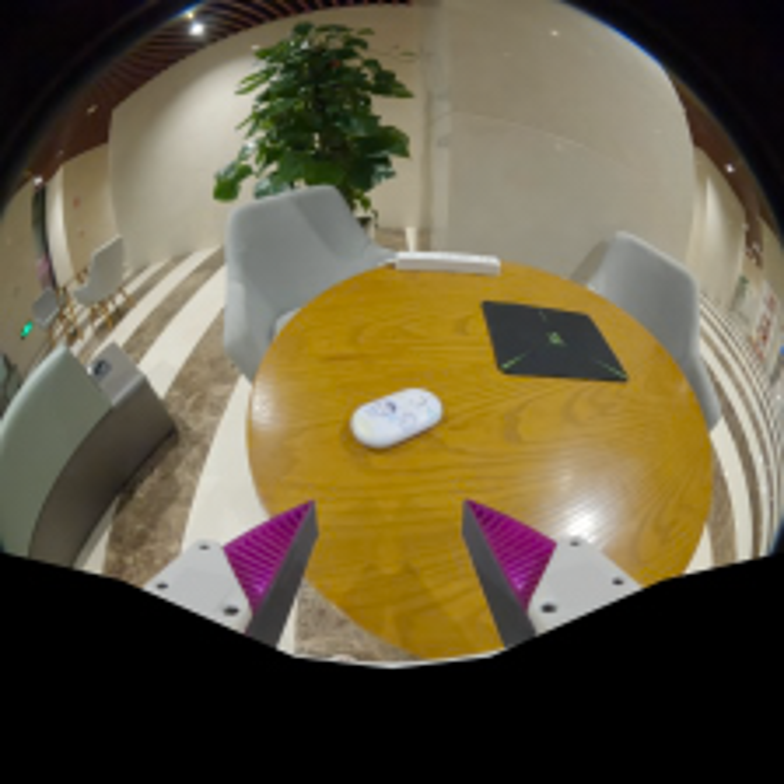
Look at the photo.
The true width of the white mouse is 51 millimetres.
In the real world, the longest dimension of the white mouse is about 102 millimetres.
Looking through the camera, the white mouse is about 322 millimetres away.
